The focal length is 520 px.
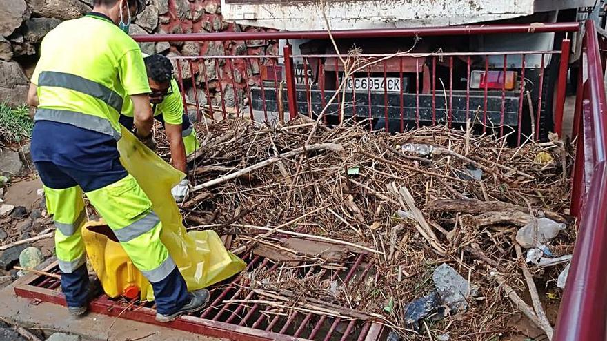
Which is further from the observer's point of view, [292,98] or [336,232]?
[292,98]

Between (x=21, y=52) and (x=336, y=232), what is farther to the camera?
(x=21, y=52)

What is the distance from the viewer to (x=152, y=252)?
2.53 meters

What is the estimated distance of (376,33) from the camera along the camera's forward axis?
4.21 m

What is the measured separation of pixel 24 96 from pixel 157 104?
3.19 meters

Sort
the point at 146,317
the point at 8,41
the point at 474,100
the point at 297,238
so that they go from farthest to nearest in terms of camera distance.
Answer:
the point at 8,41 > the point at 474,100 > the point at 297,238 > the point at 146,317

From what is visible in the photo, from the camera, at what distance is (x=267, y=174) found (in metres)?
4.05

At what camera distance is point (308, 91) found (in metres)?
4.77

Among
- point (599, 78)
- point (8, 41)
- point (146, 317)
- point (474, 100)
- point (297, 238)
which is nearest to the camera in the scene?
point (599, 78)

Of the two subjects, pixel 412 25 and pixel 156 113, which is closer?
pixel 156 113

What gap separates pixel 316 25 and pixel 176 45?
3250 mm

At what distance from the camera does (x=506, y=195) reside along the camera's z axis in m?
3.42

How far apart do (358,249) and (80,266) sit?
1.61m

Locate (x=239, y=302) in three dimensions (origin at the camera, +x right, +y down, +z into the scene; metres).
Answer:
(-0.36, 0.73, 2.89)

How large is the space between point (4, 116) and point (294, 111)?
284cm

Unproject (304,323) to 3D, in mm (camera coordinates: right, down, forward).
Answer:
(5, 788, 2680)

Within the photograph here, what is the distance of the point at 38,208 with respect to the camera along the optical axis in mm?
4484

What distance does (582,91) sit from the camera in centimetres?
298

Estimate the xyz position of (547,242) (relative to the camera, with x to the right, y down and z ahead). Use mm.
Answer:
(1306, 384, 2789)

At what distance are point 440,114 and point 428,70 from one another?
405 millimetres

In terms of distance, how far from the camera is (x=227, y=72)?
8.16 meters

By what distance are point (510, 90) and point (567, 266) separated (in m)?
2.10

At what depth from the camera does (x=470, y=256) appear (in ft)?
9.61
